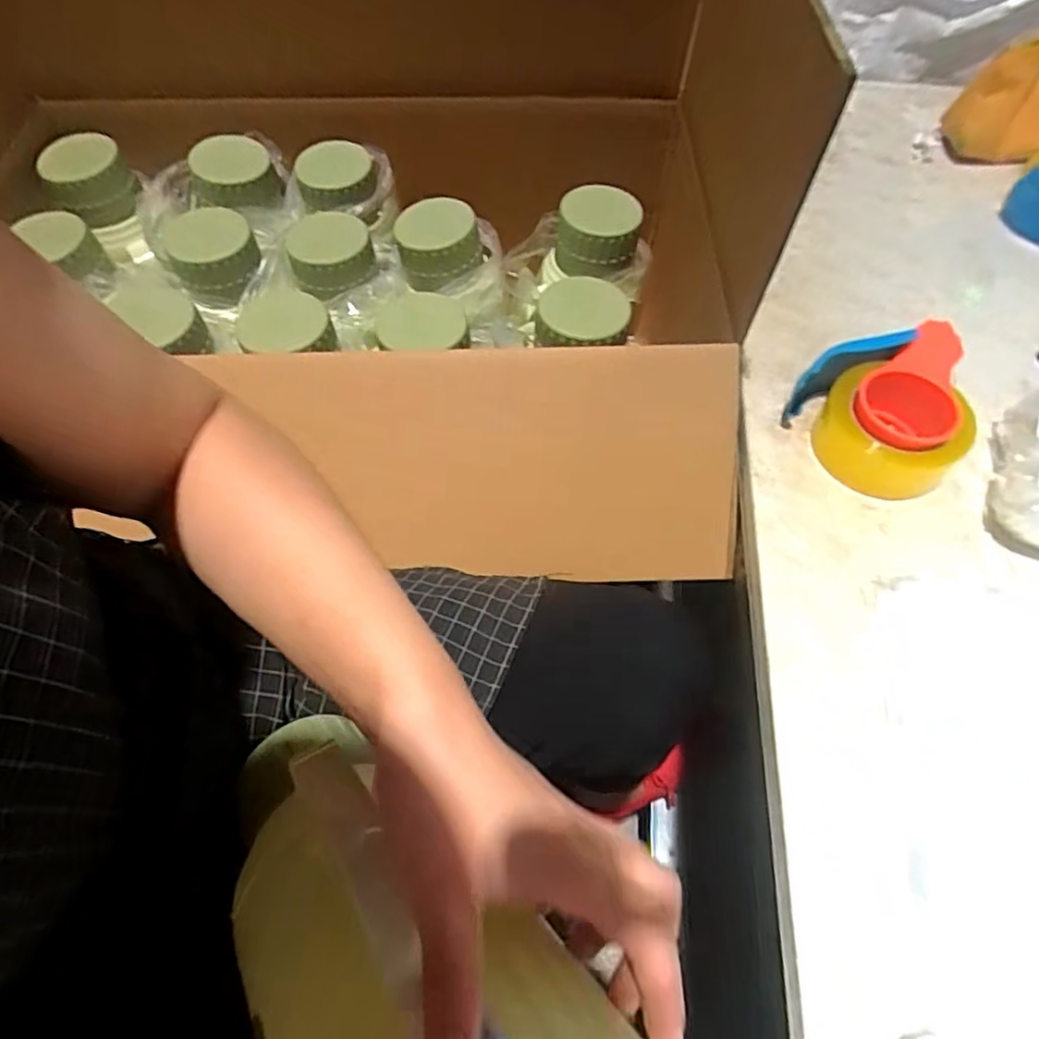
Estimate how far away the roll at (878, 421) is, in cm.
52.9
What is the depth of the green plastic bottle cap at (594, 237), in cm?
70.0
